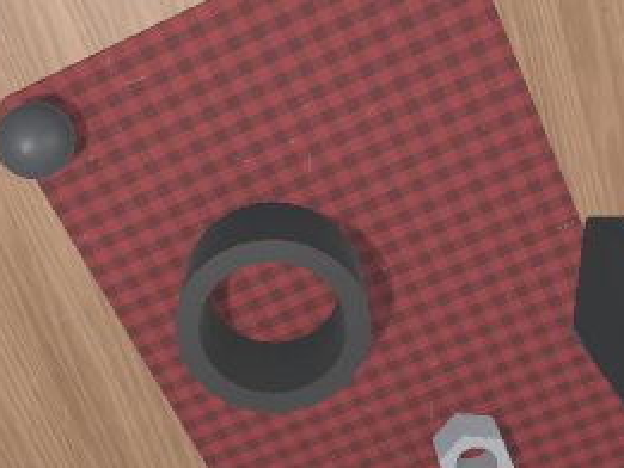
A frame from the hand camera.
Prompt: The ball at pixel (x=34, y=139) — depth, in centimeters?
Response: 38.3

Prompt: What's the straight distance from the point at (x=412, y=63) over to the ball at pixel (x=34, y=139), in centimeters?
Response: 19.5

Prompt: the depth at the nut at pixel (x=479, y=466), in centimeters?
Response: 51.1

Prompt: Estimate depth: the point at (x=412, y=63). Answer in centimeters.
Response: 41.2

Prompt: Range to the point at (x=465, y=122), in centimeters?
Response: 42.7

Prompt: Can you tell how far the point at (x=405, y=373) is from the camera, in centimeters?
Response: 49.2

Prompt: Give me the depth of the point at (x=321, y=208). Answer in centimeters.
Response: 44.5

